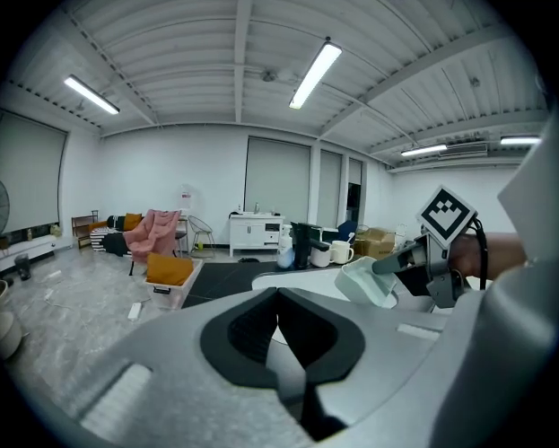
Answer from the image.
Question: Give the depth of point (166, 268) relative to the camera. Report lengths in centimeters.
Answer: about 108.8 cm

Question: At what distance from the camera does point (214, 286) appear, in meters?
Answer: about 0.359 m

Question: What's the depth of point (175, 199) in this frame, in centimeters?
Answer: about 238.9 cm

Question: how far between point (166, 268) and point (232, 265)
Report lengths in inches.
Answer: about 45.2 in

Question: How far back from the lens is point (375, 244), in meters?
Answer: about 2.360 m

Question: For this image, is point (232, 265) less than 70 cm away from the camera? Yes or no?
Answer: yes

